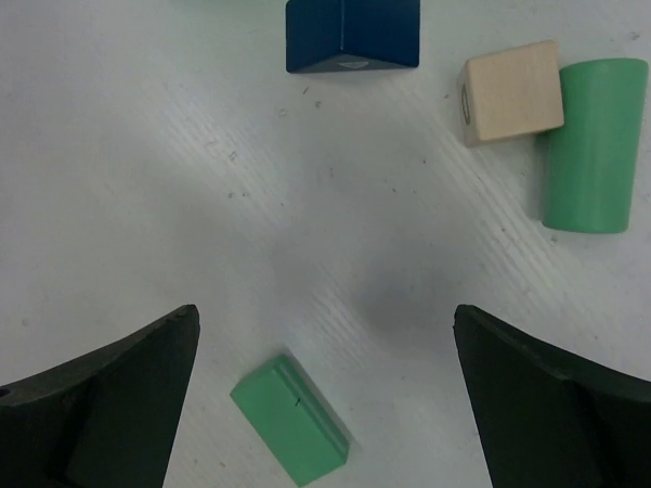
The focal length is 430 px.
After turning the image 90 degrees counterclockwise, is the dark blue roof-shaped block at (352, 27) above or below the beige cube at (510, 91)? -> below
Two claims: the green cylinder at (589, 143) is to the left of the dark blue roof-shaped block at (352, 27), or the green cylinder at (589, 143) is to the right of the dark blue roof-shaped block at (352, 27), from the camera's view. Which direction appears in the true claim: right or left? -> right
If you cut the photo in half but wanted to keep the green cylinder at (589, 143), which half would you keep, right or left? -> right
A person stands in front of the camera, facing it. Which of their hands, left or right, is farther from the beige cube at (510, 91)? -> right
